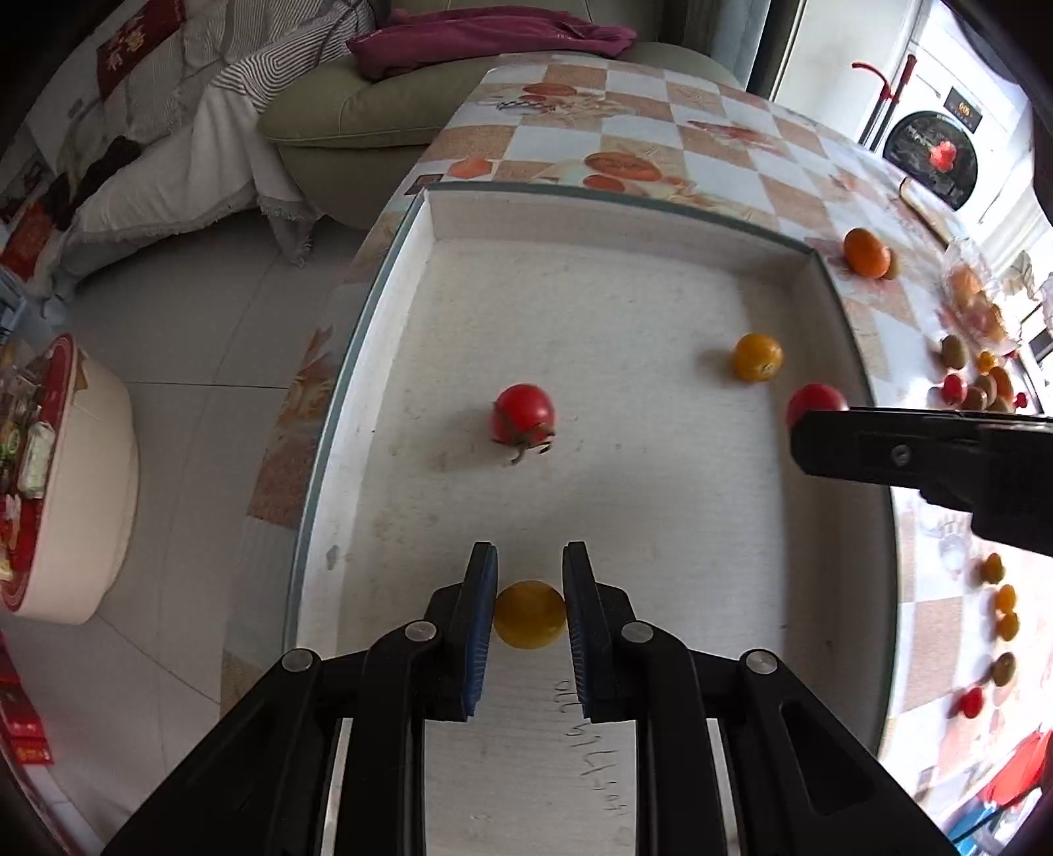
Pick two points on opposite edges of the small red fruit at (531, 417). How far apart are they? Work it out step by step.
Physical size ≈ 2.3 cm
Edges: (491, 433), (554, 409)
Size in pixels = √((554 − 491)² + (433 − 409)²) = 67 px
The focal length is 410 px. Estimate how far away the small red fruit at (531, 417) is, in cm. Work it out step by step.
Distance = focal length × physical size / size in pixels = 410 × 2.3 / 67 = 14.1 cm
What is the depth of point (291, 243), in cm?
88.8
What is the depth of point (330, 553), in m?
0.12
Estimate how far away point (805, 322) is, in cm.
17.4
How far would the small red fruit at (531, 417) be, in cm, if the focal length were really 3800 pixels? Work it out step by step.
Distance = focal length × physical size / size in pixels = 3800 × 2.3 / 67 = 130.4 cm
